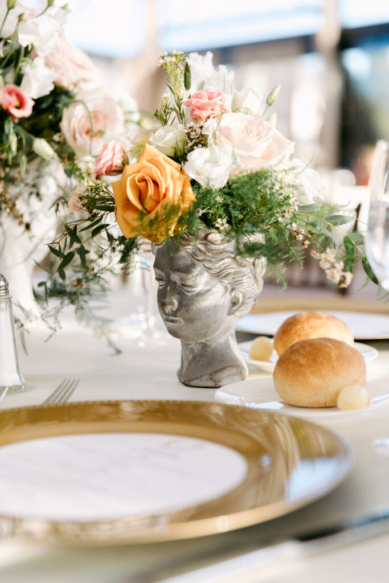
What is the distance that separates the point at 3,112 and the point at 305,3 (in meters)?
7.78

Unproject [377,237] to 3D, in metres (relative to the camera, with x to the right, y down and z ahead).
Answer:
(0.18, -0.05, 0.68)

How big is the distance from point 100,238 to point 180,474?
24.4 inches

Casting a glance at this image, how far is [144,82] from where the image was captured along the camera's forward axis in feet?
32.7

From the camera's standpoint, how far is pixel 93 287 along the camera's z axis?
1343 mm

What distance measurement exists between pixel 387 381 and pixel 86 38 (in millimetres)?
8733

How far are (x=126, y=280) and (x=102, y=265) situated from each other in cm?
186

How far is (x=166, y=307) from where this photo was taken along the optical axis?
924 millimetres

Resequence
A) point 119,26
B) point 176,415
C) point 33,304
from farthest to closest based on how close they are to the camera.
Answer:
point 119,26
point 33,304
point 176,415

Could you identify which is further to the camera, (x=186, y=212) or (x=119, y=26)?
(x=119, y=26)

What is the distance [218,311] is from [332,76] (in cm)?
776

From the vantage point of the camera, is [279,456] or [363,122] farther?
[363,122]

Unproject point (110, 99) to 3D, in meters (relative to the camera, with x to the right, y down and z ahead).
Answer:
(-0.17, -0.39, 1.39)

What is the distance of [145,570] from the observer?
44 centimetres

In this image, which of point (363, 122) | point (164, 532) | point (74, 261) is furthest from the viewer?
point (363, 122)

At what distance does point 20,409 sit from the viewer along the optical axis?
723 mm

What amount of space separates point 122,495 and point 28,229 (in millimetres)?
913

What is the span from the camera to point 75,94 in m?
1.39

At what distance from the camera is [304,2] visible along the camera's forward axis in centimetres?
824

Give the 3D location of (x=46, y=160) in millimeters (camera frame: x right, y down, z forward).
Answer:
(-293, -259, 1365)

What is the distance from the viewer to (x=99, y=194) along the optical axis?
3.06 feet

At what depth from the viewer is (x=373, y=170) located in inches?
29.0

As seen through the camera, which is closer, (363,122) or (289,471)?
(289,471)
